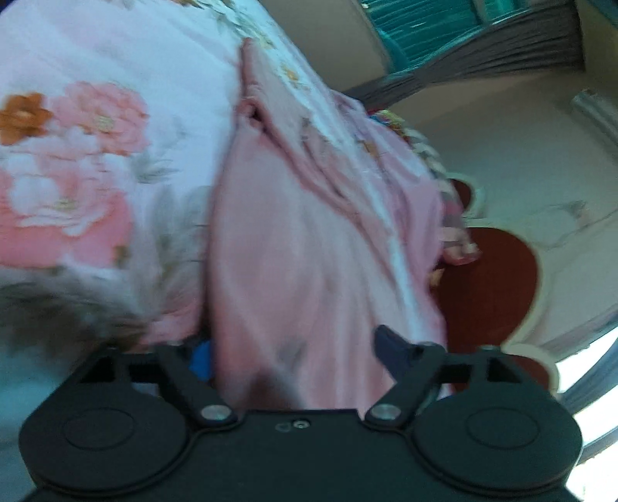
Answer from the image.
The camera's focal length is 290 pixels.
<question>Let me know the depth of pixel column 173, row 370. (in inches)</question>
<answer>Roughly 3.0 inches.</answer>
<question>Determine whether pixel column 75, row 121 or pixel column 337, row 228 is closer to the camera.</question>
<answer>Pixel column 75, row 121.</answer>
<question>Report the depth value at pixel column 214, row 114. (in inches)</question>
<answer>Roughly 7.0 inches.</answer>
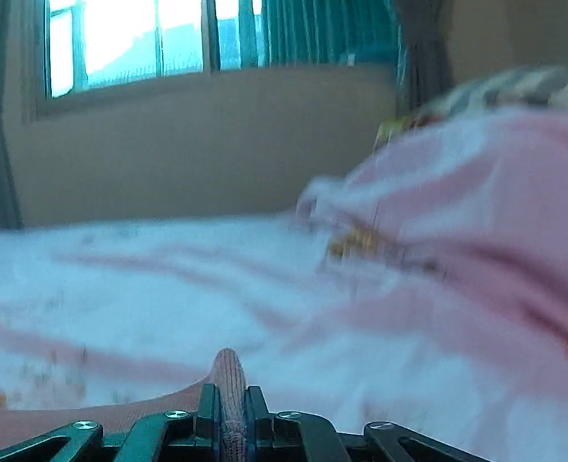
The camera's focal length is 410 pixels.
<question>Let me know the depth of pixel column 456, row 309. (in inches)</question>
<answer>Roughly 12.3 inches.</answer>
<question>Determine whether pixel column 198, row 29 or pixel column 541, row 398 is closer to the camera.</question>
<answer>Pixel column 541, row 398.</answer>
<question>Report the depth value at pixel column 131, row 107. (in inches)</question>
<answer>Roughly 62.4 inches.</answer>
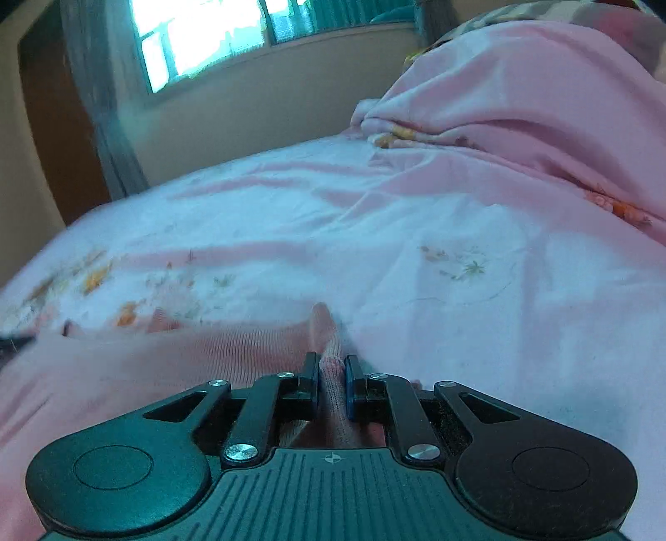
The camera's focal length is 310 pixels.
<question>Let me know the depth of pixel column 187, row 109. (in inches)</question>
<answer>Roughly 53.6 inches.</answer>
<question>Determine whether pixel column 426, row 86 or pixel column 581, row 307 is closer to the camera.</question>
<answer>Pixel column 581, row 307.</answer>
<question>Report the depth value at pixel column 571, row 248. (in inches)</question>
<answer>Roughly 7.0 inches.</answer>
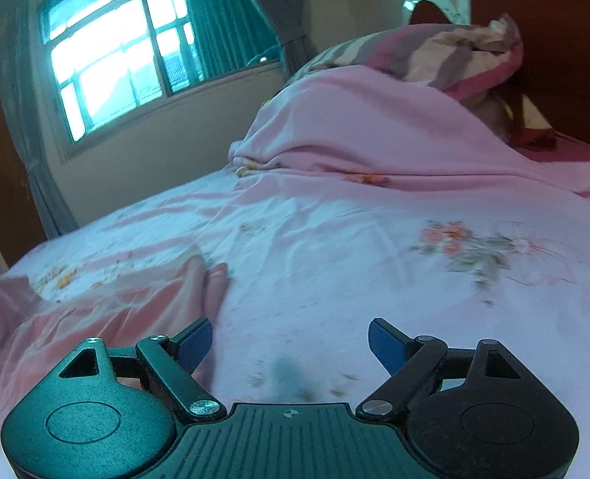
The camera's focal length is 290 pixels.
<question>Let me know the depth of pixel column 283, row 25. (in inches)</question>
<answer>Roughly 52.8 inches.</answer>
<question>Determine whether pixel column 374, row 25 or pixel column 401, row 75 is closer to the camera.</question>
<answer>Pixel column 401, row 75.</answer>
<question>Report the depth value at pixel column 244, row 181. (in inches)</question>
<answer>Roughly 24.1 inches.</answer>
